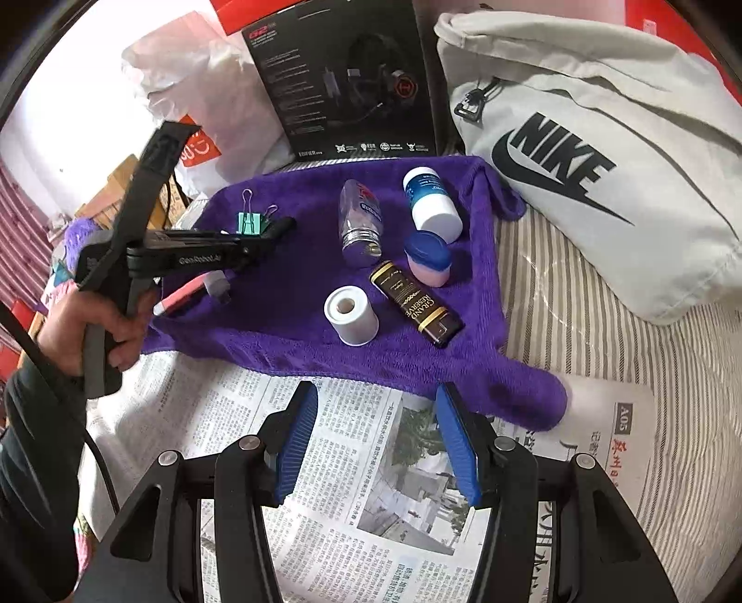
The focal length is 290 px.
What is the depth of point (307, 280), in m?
0.234
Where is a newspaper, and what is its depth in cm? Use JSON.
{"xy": [371, 509], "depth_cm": 14.0}
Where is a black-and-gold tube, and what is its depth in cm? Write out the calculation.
Position in the image: (414, 303)
Endpoints: (404, 314), (426, 290)
Apparent size = sqrt((426 - 404)^2 + (314 - 290)^2) = 33 px
Actual size ≈ 2.2 cm
Depth = focal length * actual size / apparent size = 290 * 2.2 / 33 = 19.3 cm
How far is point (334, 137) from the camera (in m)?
0.315
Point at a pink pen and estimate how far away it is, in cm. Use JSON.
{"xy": [178, 300], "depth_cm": 24.1}
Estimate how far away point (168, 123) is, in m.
0.110
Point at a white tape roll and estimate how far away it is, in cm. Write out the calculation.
Position in the image: (349, 316)
Endpoints: (332, 325), (371, 306)
Apparent size = sqrt((371 - 332)^2 + (325 - 306)^2) = 43 px
Actual size ≈ 2.6 cm
Depth = focal length * actual size / apparent size = 290 * 2.6 / 43 = 17.5 cm
